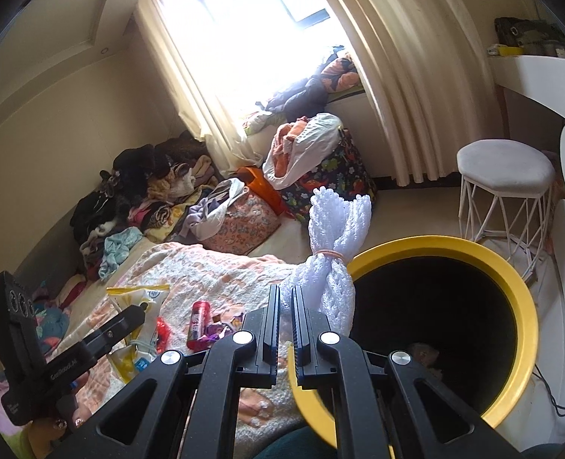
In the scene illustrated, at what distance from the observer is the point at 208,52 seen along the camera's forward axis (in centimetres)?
146.5

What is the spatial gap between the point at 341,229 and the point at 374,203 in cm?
122.9

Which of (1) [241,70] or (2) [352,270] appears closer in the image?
(2) [352,270]

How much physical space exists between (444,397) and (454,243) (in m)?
0.26

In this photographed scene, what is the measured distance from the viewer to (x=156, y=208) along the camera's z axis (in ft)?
5.41

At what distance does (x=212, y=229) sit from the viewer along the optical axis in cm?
141.0

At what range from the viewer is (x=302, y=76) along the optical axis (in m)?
1.29

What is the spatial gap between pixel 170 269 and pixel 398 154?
1.13 metres

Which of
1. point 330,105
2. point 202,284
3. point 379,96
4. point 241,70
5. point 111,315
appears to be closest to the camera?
point 202,284

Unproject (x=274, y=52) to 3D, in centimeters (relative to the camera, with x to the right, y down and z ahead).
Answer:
(-6.5, -137.0, 139.0)

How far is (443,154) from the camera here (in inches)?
37.25

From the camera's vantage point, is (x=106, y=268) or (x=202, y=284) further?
(x=106, y=268)

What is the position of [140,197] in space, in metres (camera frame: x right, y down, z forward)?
(-1.106, -0.255, 1.541)

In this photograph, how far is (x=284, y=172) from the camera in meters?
1.16

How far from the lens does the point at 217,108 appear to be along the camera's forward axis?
60.71 inches

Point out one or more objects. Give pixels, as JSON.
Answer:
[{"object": "bin", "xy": [519, 289]}, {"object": "white stool", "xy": [504, 184]}]

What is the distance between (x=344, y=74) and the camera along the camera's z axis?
3.516 ft

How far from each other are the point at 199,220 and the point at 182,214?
1.184 feet
